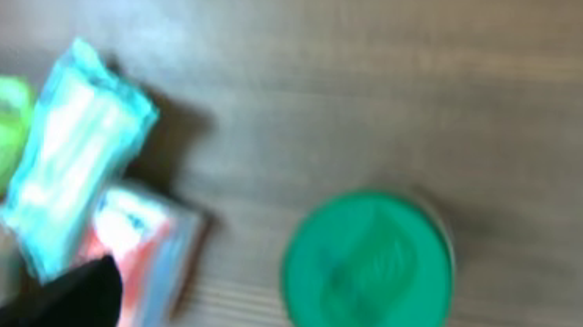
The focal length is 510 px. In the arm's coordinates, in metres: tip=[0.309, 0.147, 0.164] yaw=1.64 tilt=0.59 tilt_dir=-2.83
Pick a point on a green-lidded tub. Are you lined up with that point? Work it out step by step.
Green-lidded tub: pixel (367, 260)
Where the gripper would land: (403, 228)
Offset right in the picture ~ -0.014 m
Offset up in the picture ~ -0.012 m
Picture right, in the arm's axes = (cos(yaw), sin(yaw)) = (cos(1.64), sin(1.64)) = (-0.069, 0.998)
Picture up, in the arm's axes = (-sin(yaw), cos(yaw)) = (-0.998, -0.069)
Move = offset right * picture right + offset up * picture up = -0.014 * (-0.069, 0.998) + (-0.012) * (-0.998, -0.069) = (0.013, -0.013) m
Goal = tip + move = (0.309, 0.147) + (0.013, -0.013) = (0.322, 0.134) m
Length of the move = sqrt(0.013**2 + (-0.013)**2) = 0.018 m
Lined up (within 0.02 m)? 0.018 < 0.02, so yes
